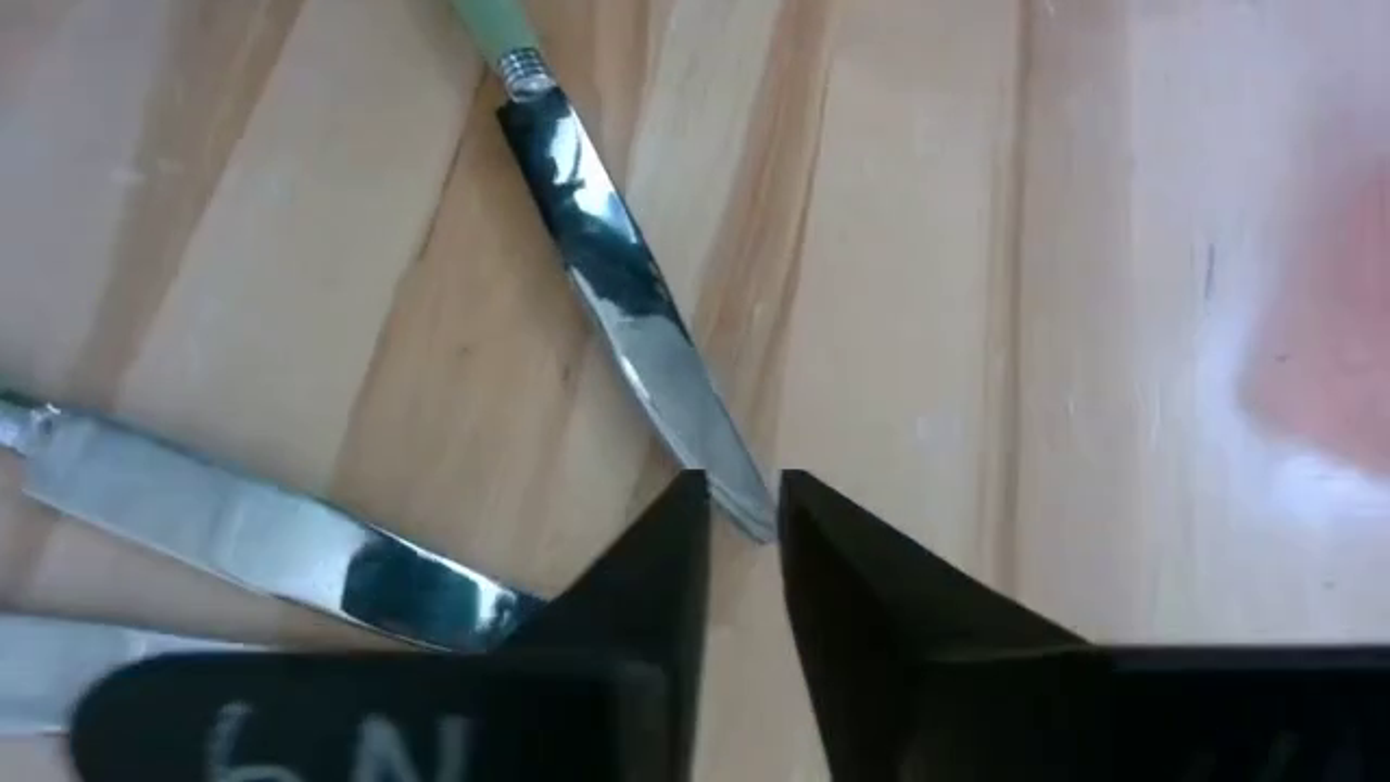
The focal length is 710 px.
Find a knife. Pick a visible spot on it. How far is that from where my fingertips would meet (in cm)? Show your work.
Where the fingertips would meet: pixel (759, 511), depth ≈ 10.9 cm
Knife: pixel (611, 263), depth ≈ 14.1 cm
Forward = object depth − fingertip depth = 14.1 − 10.9 = 3.2 cm
Right of the fingertips ≈ -2.6 cm
Down from the fingertips ≈ -4.4 cm
Distance = √(forward² + right² + down²) = √(3.2² + (-2.6)² + (-4.4)²) = 6.0 cm
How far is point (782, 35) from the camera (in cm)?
18.0
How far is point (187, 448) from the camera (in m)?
0.124
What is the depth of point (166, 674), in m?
0.034
